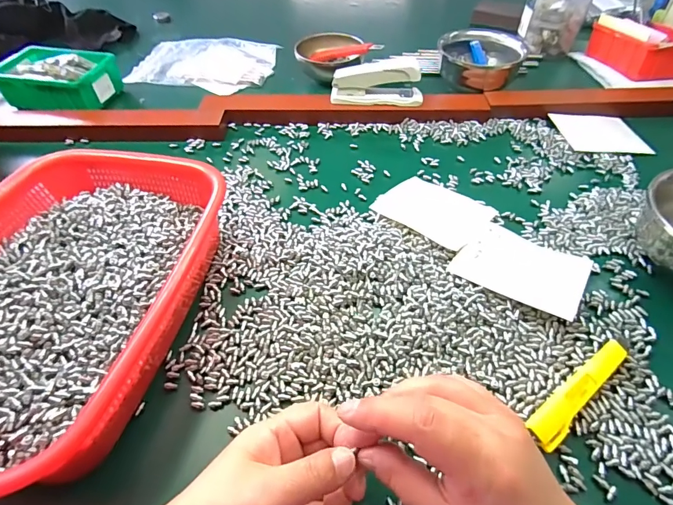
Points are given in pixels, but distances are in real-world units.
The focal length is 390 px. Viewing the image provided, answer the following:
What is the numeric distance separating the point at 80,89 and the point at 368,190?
43.1 cm

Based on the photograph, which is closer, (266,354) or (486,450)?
(486,450)

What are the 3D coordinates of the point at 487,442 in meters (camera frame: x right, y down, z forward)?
(0.070, 0.088, 0.178)

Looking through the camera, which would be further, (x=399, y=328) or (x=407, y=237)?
(x=407, y=237)

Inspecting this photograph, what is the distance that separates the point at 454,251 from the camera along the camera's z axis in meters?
0.38

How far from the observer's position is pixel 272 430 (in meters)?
0.23

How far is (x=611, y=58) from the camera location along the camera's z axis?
1.987 feet

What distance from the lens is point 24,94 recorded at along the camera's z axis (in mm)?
569

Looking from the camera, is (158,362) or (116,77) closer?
(158,362)

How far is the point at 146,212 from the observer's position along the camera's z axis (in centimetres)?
37.6

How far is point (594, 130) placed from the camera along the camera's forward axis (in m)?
0.52

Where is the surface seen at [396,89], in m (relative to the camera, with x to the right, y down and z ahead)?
(0.082, -0.224, 0.533)

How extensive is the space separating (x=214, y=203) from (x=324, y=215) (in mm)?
126

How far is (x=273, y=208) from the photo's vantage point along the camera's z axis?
0.44 m

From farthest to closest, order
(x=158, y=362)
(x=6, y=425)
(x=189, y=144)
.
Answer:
1. (x=189, y=144)
2. (x=158, y=362)
3. (x=6, y=425)

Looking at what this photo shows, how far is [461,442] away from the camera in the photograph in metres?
0.17

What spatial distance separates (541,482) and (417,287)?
19.5 centimetres

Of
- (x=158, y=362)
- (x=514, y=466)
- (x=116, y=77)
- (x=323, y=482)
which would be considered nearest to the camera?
(x=514, y=466)

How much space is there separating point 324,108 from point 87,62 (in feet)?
1.24

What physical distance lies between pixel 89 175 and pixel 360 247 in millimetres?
290

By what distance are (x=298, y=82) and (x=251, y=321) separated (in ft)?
1.53

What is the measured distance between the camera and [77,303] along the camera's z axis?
32.1cm

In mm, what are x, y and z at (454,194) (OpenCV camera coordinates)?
(137, -67, 446)
